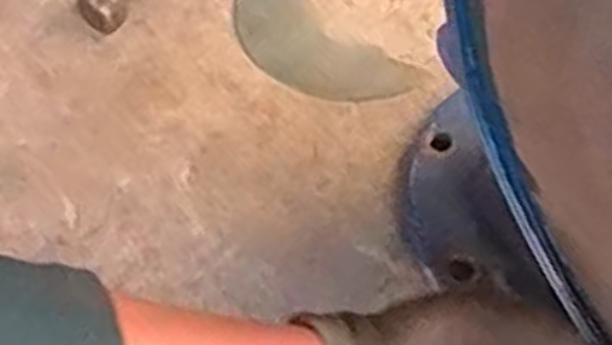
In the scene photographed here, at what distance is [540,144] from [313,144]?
208mm

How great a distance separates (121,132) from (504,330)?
1.014ft

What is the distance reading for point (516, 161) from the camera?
17.86 inches

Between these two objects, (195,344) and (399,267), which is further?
(399,267)

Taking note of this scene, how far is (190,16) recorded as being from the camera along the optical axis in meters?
0.66

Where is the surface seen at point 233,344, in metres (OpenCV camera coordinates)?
(-0.028, 0.067, 0.374)

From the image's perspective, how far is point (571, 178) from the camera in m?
0.41

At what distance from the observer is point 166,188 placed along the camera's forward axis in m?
0.60

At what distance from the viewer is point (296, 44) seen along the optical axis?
2.093 feet

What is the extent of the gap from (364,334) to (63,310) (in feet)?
0.40

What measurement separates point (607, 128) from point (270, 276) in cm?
25.5

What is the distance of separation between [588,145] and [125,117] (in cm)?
33.1

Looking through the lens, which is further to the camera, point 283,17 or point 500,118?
point 283,17

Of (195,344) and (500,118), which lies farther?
(500,118)

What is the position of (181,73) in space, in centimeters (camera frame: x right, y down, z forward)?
(-8.4, -6.7, 63.3)

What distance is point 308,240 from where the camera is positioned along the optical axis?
0.58 m

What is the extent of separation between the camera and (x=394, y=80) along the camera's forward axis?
2.049 ft

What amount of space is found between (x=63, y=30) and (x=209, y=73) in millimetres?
110

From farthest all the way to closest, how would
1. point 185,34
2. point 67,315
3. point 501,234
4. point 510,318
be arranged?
1. point 185,34
2. point 501,234
3. point 510,318
4. point 67,315

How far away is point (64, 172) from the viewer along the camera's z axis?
604mm

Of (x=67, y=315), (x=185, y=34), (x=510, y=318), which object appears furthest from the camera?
(x=185, y=34)

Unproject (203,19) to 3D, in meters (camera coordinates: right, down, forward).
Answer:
(-0.071, -0.106, 0.653)

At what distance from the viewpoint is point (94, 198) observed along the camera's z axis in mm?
596
